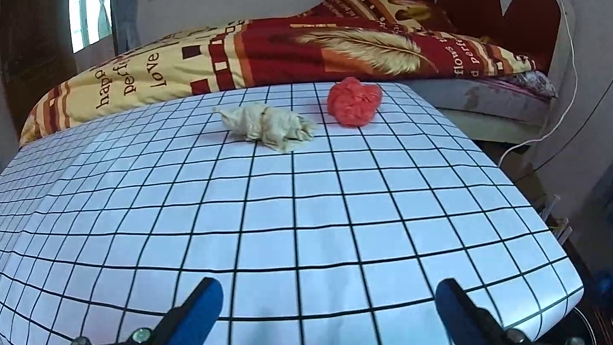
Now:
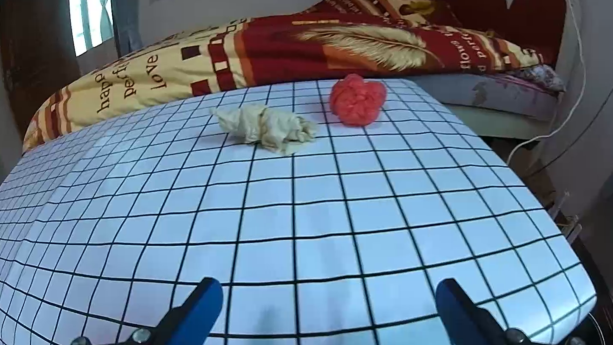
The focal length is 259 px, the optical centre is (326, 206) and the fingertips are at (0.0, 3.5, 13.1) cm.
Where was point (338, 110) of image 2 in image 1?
[335, 111]
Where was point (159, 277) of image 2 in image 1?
[164, 264]
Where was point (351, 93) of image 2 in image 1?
[349, 95]
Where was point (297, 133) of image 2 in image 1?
[297, 131]
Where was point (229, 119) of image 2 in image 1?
[232, 117]
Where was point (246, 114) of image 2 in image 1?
[248, 112]
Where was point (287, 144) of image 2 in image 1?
[287, 142]
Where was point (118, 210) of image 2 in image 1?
[120, 202]
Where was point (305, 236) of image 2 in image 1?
[305, 226]
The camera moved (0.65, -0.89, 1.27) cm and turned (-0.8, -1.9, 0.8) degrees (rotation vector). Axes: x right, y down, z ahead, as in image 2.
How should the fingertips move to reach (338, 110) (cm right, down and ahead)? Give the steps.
Same point in image 1: (335, 111)
Lens distortion: small
Corrected for the turn = (335, 111) rotated by (0.8, 1.9, -0.8) degrees = (342, 107)
Disparity in x = 342 - 338 = 4 px, too small to triangulate
Depth ≈ 32.1 cm
Right of the camera ≈ 1.5 cm
Down from the camera ≈ -12.4 cm
From the fingertips = (right, down, depth) - fingertips = (1.5, -12.4, 32.1) - (0.0, 3.5, 13.1) = (1.5, -15.9, 19.0) cm
Would closing now pinch that exact spot? no
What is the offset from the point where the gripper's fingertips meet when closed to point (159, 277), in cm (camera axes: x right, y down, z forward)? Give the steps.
Same point in image 1: (164, 264)
Lens distortion: too large to triangulate
Depth ≈ 16.6 cm
Right of the camera ≈ -13.0 cm
Down from the camera ≈ 5.5 cm
From the fingertips = (right, down, depth) - fingertips = (-13.0, 5.5, 16.6) - (0.0, 3.5, 13.1) = (-13.0, 2.0, 3.5) cm
Would closing now pinch that exact spot? no
